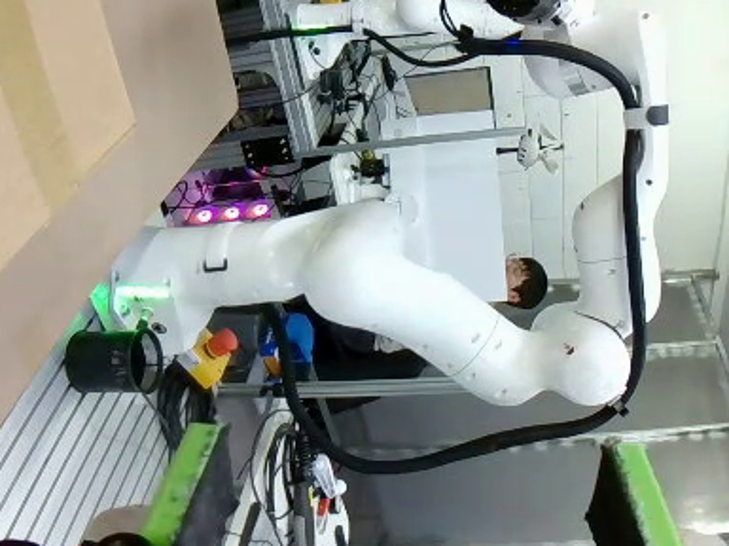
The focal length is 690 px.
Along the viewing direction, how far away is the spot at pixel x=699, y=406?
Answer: That's 3.24m.
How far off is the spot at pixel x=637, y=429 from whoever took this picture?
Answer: Roughly 3.20m.
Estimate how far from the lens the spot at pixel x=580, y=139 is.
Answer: Roughly 3.44m.
